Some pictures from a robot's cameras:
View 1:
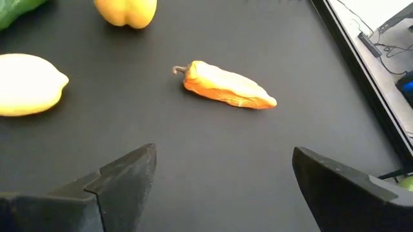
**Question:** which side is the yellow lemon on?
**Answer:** Left

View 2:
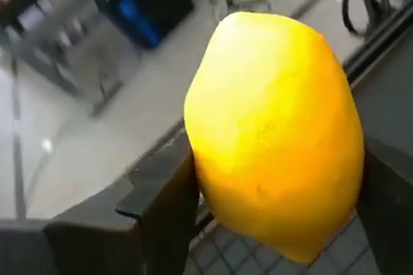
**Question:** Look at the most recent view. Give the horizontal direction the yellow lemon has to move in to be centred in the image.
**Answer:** Left

